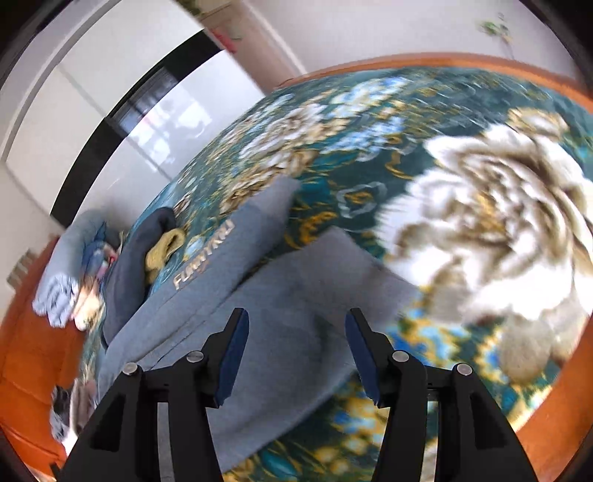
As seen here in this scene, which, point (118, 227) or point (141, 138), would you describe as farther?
point (118, 227)

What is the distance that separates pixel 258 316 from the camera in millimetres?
197

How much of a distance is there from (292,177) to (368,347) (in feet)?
0.969

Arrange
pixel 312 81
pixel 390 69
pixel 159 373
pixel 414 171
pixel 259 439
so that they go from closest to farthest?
1. pixel 159 373
2. pixel 259 439
3. pixel 414 171
4. pixel 390 69
5. pixel 312 81

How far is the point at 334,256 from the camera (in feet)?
0.623

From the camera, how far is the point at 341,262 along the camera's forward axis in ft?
0.601

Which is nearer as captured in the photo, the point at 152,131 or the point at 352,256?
the point at 352,256

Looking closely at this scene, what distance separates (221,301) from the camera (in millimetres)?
243

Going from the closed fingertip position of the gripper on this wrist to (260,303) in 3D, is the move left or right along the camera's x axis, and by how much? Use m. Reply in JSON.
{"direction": "left", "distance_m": 0.033}

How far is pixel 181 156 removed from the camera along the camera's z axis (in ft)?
5.016

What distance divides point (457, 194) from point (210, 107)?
185.9cm

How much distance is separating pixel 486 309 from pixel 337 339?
0.357 ft

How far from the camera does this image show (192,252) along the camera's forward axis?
40.9cm

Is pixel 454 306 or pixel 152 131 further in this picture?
pixel 152 131

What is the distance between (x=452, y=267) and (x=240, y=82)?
1950 mm

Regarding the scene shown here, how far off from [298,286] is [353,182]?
136 mm

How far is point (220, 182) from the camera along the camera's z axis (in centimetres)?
55.5

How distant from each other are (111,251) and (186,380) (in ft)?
5.102

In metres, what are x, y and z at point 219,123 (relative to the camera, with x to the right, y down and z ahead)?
(-0.605, -1.037, 1.520)

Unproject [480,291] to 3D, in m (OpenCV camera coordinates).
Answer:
(0.123, 0.025, 0.112)

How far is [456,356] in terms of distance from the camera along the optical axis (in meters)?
0.103

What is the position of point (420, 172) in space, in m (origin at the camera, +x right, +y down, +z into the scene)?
(0.124, -0.080, 0.190)

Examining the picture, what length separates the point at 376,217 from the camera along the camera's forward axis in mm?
196

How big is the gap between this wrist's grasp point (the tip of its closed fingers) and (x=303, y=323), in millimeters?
49

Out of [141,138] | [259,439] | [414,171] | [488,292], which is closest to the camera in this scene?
[488,292]

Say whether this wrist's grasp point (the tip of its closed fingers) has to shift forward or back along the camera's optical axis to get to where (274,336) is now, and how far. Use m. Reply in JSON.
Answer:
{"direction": "forward", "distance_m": 0.049}

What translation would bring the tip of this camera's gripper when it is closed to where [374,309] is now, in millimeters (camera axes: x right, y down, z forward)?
(55, 3, 22)
